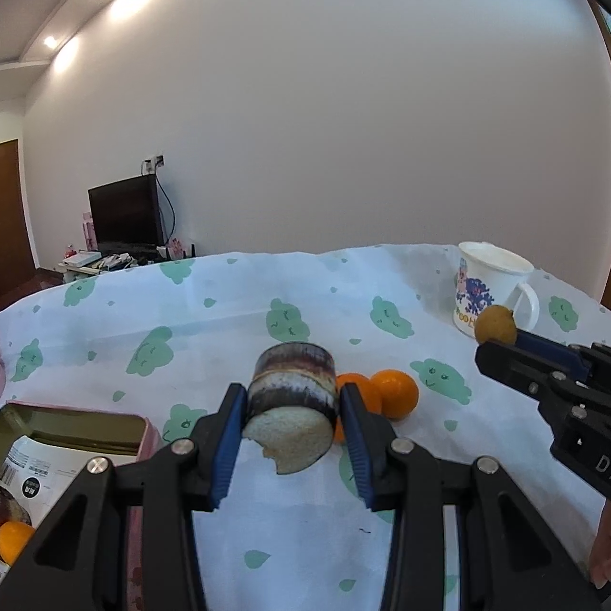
> For my lab report, what is the width of the dark-skinned cut chunk? Roughly is fine. Spell it out.
Three centimetres.
> What's the depth of the dark-skinned cut chunk in this frame? Roughly is fine. Spell it out.
Ten centimetres.
